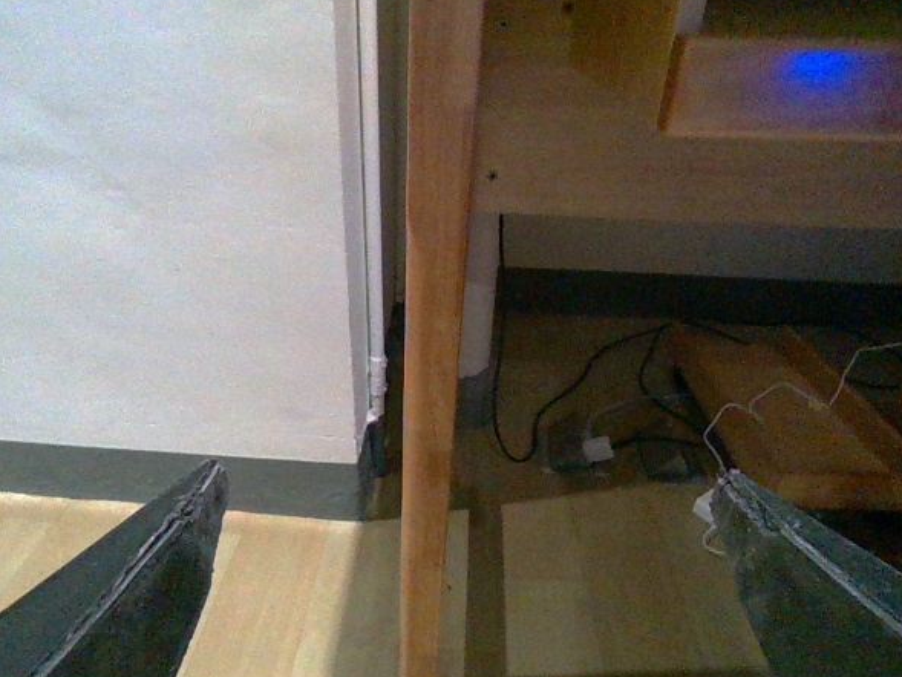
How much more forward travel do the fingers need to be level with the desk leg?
approximately 257 mm
